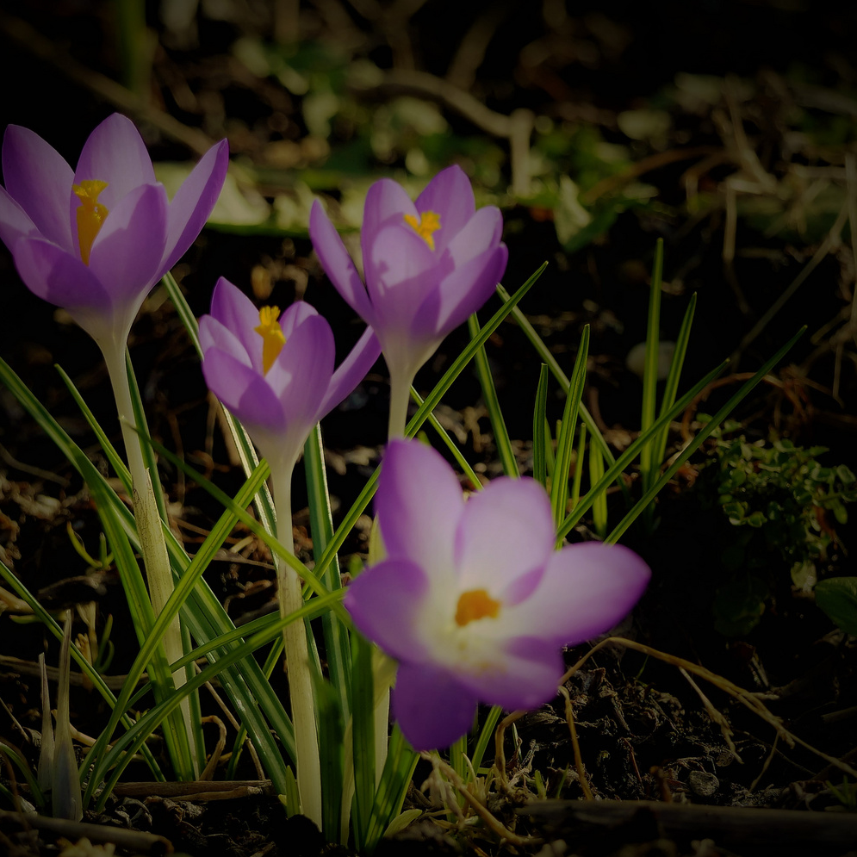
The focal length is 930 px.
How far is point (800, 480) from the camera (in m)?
0.196
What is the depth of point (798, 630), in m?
0.203
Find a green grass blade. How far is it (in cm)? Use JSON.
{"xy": [200, 616], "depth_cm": 16.3}
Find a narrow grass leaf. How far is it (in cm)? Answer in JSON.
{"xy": [702, 437], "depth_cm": 16.0}
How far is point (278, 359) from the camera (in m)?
0.130
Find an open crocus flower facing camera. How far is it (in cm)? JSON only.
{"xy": [479, 594], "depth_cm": 12.0}
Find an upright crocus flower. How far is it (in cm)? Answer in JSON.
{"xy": [105, 266], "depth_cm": 13.5}
